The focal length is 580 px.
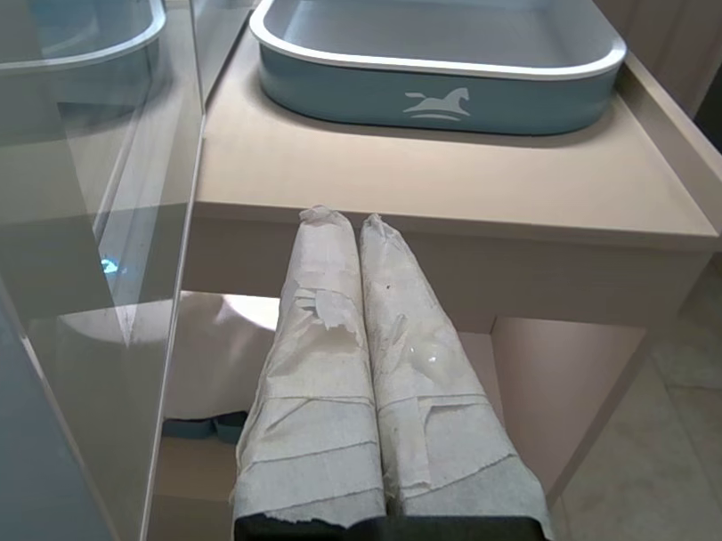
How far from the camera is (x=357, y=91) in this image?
1.625 feet

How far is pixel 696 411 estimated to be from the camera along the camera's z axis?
1.428 metres

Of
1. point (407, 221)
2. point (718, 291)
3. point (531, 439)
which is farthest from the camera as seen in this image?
point (718, 291)

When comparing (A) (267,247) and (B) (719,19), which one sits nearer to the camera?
(A) (267,247)

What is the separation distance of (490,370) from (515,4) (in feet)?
1.758

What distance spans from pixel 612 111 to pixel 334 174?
290mm

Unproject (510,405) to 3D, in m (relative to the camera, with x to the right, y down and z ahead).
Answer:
(0.218, 0.199, 0.873)

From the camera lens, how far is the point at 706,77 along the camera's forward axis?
3.515ft

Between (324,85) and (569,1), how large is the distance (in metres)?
0.365

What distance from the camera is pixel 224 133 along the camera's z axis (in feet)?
1.597

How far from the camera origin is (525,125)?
0.513 metres

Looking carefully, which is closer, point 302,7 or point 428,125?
point 428,125

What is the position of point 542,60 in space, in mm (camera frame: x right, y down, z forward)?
(193, -226, 642)

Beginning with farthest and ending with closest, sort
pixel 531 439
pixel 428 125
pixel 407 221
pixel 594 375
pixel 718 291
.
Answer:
pixel 718 291
pixel 531 439
pixel 594 375
pixel 428 125
pixel 407 221

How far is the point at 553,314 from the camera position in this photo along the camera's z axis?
1.634ft

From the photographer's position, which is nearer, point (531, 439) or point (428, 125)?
point (428, 125)

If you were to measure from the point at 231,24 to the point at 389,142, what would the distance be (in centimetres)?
23.9

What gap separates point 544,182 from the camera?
18.39 inches

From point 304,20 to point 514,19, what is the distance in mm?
260

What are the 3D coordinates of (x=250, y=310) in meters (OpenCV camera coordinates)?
(-0.129, 0.046, 0.664)

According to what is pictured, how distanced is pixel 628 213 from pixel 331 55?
0.264 meters

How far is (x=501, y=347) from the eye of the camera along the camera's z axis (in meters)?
0.940

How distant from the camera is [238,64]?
22.79 inches
